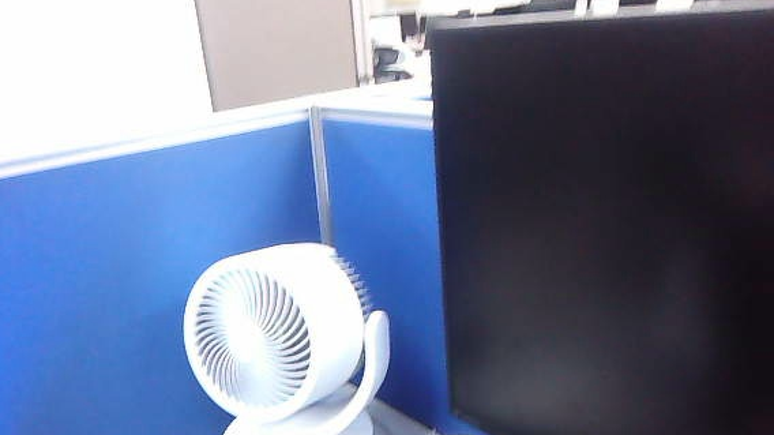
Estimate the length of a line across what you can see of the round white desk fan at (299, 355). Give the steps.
Physical size ≈ 23.6 cm
Edges: (188, 357), (389, 354)
Size in the image = √((389 - 188)² + (357 - 354)²) = 201 px
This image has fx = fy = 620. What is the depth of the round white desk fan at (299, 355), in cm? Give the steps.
Distance from the camera = focal length · physical size / size in the image = 620 · 23.6 / 201 = 72.8 cm
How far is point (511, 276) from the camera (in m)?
0.495
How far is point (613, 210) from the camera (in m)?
0.410
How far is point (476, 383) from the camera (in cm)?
56.9
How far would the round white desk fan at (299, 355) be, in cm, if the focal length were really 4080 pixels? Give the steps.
Distance from the camera = focal length · physical size / size in the image = 4080 · 23.6 / 201 = 479.0 cm
